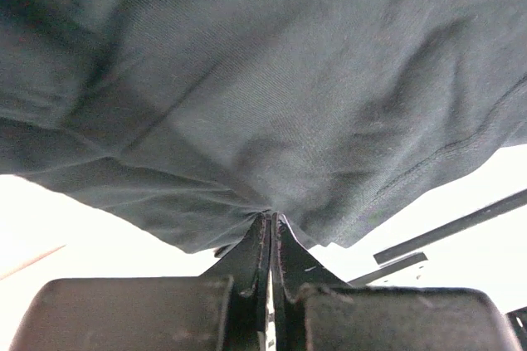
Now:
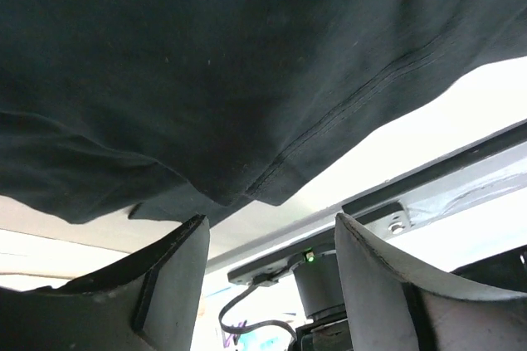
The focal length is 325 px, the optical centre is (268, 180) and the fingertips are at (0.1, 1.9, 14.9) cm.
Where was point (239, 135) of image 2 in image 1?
[341, 195]
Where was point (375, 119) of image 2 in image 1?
[427, 184]
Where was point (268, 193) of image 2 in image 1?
[344, 237]
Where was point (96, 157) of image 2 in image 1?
[224, 205]
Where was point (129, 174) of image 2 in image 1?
[244, 218]
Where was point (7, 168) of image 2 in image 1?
[157, 211]
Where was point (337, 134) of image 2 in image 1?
[399, 194]
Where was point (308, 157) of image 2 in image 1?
[375, 211]
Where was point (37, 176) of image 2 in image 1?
[176, 218]
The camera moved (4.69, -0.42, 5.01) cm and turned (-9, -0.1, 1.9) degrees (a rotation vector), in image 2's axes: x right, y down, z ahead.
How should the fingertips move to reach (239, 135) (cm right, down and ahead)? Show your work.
Match in image 1: (341, 195)
Lens distortion: small
With the camera's turn undone = (341, 195) rotated by (9, 0.1, -1.9) degrees = (342, 141)
Disparity in x = 342 - 239 = 103 px
Pixels from centre = 342 - 268 = 74 px
Depth = (focal length * move right - pixels from centre * move ahead) / disparity = (325 * 4.69 - 74 * 5.01) / 103 = (1524.25 - 370.74) / 103 = 1153.51 / 103 = 11.2 cm
Right of the camera = (x - centre x) * depth / focal length = (239 - 268) * 11.2 / 325 = -1.0 cm
Down from the camera = (y - centre y) * depth / focal length = (135 - 180) * 11.2 / 325 = -1.6 cm
From the fingertips = (right, down, depth) - fingertips = (-1.0, -1.6, 11.2) - (0.1, 1.9, 14.9) = (-1.1, -3.5, -3.7) cm
Is that point where the fingertips would close? no
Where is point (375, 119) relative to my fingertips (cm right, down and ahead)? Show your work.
Match in image 1: (427, 184)
Lens distortion: small
With the camera's turn undone = (427, 184) rotated by (9, 0.1, -1.9) degrees = (429, 127)
Disparity in x = 429 - 375 = 54 px
Pixels from centre = 429 - 268 = 161 px
Depth = (focal length * move right - pixels from centre * move ahead) / disparity = (325 * 4.69 - 161 * 5.01) / 54 = (1524.25 - 806.61) / 54 = 717.64 / 54 = 13.3 cm
Right of the camera = (x - centre x) * depth / focal length = (375 - 268) * 13.3 / 325 = 4.4 cm
Down from the camera = (y - centre y) * depth / focal length = (119 - 180) * 13.3 / 325 = -2.5 cm
From the fingertips = (right, down, depth) - fingertips = (4.4, -2.5, 13.3) - (0.1, 1.9, 14.9) = (4.3, -4.4, -1.6) cm
Is that point where the fingertips would close? no
